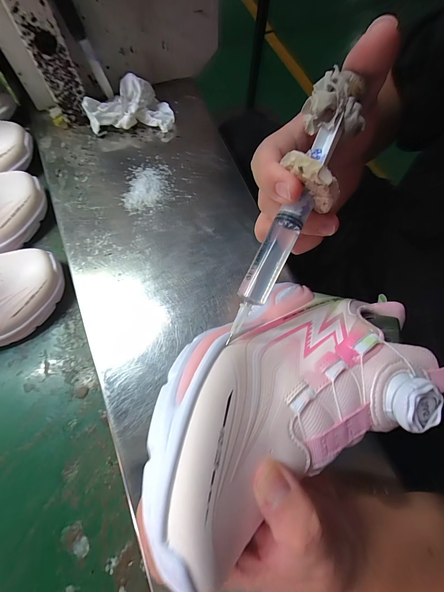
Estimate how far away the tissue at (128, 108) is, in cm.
37.4
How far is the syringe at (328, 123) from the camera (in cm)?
14.9
